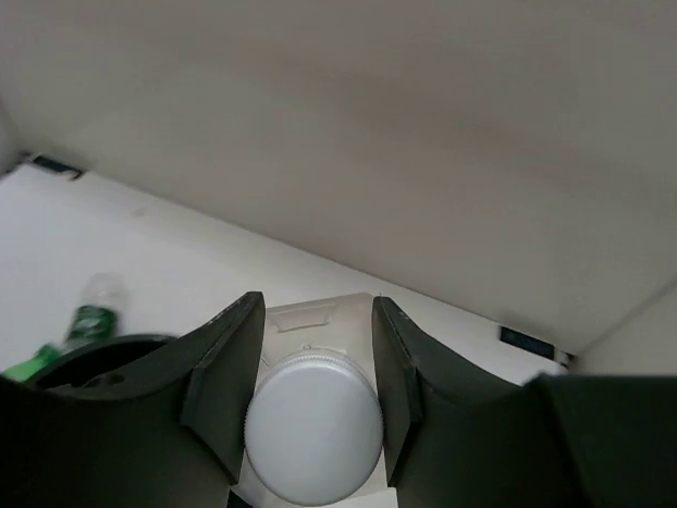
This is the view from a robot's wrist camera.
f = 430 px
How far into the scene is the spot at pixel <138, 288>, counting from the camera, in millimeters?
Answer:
729mm
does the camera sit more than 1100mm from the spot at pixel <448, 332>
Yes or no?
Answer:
No
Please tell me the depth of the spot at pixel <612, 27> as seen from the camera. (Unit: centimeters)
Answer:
41.5cm
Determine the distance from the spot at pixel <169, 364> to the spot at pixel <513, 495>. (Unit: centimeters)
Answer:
6.5cm
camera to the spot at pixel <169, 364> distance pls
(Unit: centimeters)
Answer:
8.3cm
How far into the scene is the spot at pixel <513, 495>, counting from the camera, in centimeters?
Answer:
4.4cm
